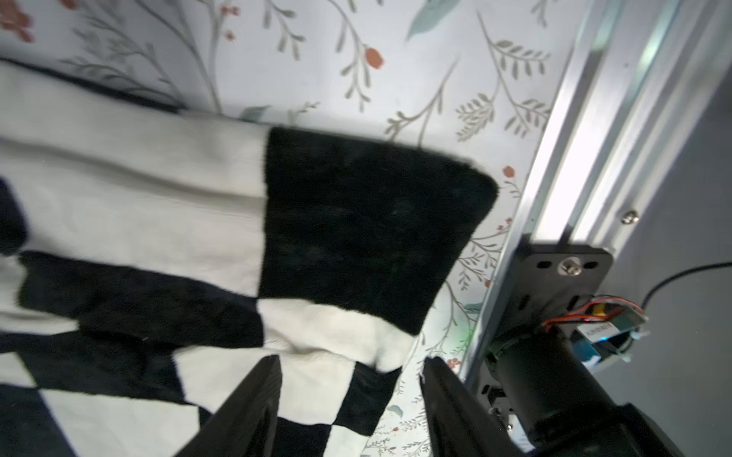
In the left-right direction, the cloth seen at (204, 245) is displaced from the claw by 11.1cm to the left.
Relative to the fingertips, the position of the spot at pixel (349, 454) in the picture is lower.
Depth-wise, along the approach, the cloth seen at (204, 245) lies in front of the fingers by 9.6cm.
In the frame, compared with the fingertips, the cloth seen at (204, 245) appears higher.
